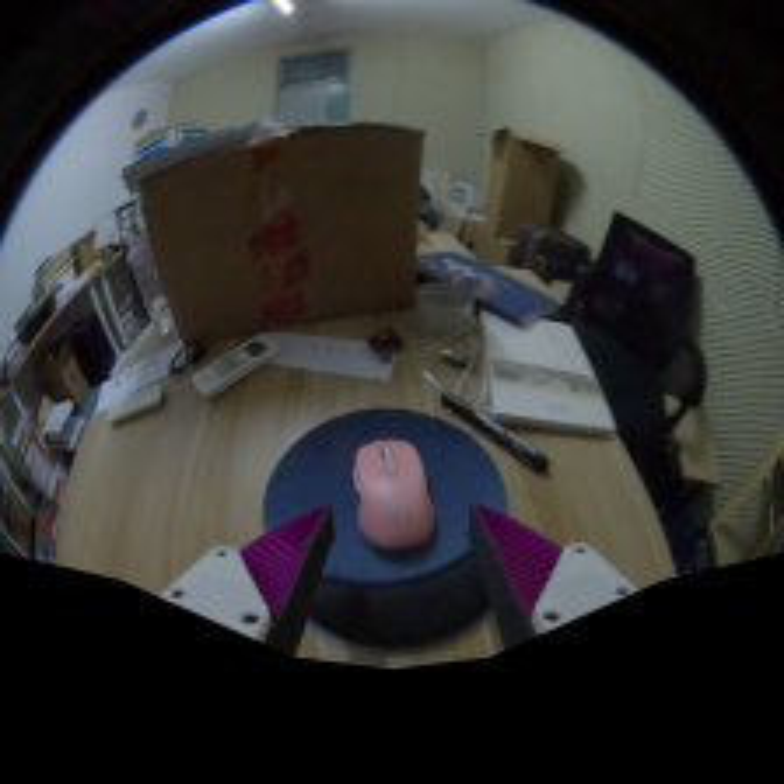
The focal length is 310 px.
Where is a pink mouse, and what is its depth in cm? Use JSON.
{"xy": [397, 509], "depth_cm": 22.4}
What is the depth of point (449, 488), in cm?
27.5
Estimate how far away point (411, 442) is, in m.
0.313
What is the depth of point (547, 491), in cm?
27.2
